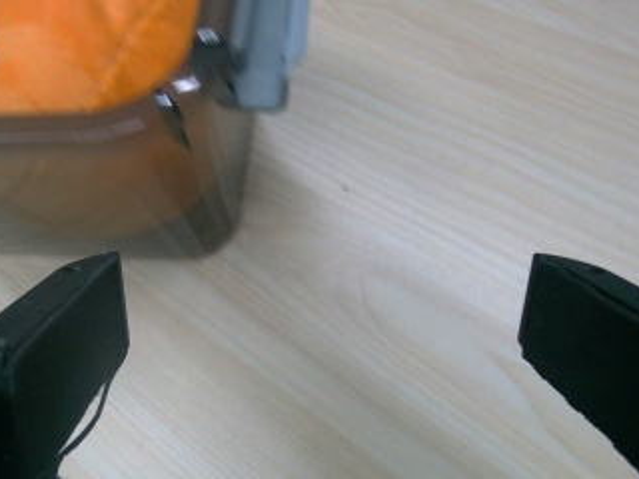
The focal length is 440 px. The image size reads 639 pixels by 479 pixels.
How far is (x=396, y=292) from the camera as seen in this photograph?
0.740 feet

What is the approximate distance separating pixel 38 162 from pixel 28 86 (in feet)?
0.244

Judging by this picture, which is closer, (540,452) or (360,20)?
(540,452)

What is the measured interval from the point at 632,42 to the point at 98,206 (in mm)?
337

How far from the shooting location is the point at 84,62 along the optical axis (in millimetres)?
173

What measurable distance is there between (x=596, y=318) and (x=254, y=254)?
0.180 meters

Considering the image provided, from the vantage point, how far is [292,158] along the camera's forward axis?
262mm

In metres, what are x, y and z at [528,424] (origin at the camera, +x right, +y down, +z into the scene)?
(0.092, 0.082, 0.200)

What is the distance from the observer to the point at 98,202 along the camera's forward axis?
157 millimetres

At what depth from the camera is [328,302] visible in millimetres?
224

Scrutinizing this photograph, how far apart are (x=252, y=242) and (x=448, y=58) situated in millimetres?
181

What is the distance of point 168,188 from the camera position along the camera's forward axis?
15.3 cm

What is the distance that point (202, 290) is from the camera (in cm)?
22.7

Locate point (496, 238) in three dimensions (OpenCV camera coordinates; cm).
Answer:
(9.3, -0.1, 23.8)

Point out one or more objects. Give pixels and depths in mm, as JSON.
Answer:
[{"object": "toy", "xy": [74, 46], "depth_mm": 174}]

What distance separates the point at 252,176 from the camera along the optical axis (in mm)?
257

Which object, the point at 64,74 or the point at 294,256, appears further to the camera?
the point at 294,256

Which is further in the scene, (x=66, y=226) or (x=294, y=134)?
(x=294, y=134)
